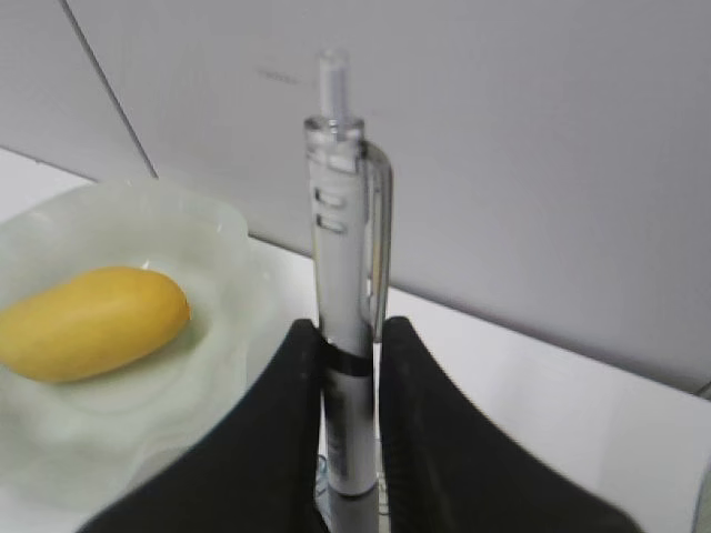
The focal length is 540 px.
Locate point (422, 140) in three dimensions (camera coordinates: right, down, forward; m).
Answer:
(0.031, -0.050, 0.259)

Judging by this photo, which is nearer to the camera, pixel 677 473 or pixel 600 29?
pixel 600 29

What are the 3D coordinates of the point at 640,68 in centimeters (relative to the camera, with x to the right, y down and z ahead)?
(9.7, -6.1, 18.9)

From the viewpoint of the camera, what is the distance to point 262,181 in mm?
350

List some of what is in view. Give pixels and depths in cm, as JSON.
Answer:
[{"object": "pen", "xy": [343, 311], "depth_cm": 10.6}]

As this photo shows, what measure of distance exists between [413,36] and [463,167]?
72 millimetres

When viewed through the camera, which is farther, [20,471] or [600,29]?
[20,471]

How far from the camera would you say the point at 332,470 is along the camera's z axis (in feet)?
0.40

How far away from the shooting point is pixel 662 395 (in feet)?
1.07

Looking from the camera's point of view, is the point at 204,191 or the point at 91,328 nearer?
the point at 91,328

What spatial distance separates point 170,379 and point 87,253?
0.372ft

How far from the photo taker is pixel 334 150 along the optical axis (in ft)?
0.31

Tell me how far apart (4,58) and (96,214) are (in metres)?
0.12

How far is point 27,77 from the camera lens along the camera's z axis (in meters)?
0.37

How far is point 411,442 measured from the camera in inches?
2.94

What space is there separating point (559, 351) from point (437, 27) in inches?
8.87

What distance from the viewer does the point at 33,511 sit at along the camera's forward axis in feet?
0.98

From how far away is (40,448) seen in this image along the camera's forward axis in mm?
315
